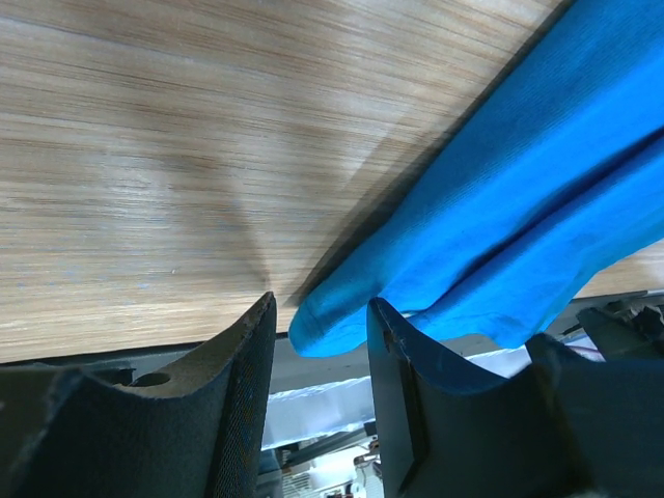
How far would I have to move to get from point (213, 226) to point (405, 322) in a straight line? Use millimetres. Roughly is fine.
59 mm.
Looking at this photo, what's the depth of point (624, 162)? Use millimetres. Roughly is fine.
123 mm.
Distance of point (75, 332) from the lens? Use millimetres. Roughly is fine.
142 mm.
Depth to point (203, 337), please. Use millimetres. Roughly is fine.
179 mm.
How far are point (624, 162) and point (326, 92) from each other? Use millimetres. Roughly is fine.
100 mm.
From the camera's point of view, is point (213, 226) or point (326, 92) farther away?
Point (213, 226).
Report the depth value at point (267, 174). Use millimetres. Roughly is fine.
97 mm.
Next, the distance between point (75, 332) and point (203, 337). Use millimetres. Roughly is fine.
52 mm.
